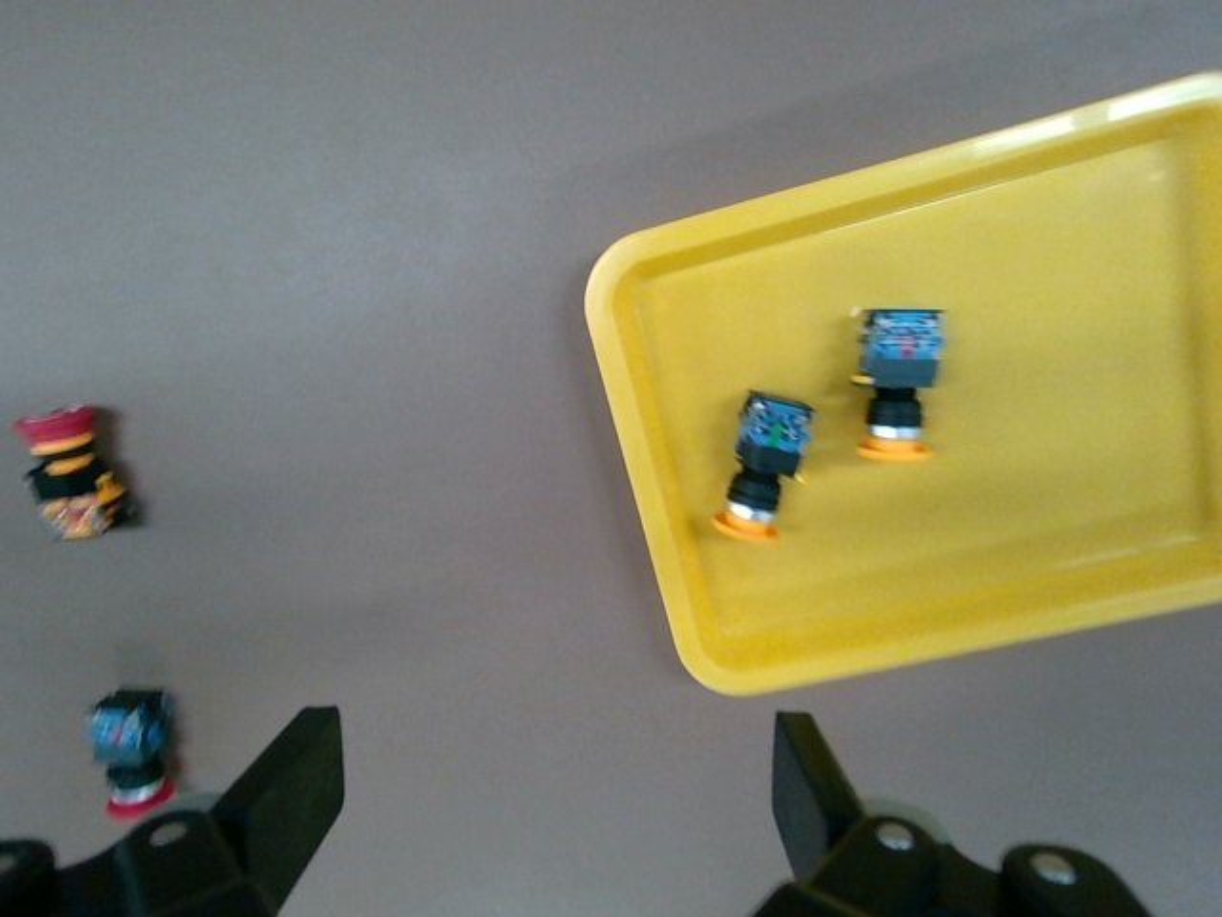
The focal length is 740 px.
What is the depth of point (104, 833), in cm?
52.3
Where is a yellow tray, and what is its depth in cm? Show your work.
Location: (1070, 575)
Opposite edges: (893, 162), (1024, 639)
Span in pixels = √((1024 − 893)² + (639 − 162)²) = 495 px
Physical span ≈ 26.8 cm
Depth = focal length × physical span ÷ span in pixels = 740 × 26.8 ÷ 495 = 40.1 cm
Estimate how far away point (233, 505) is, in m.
0.449
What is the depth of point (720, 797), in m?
0.477
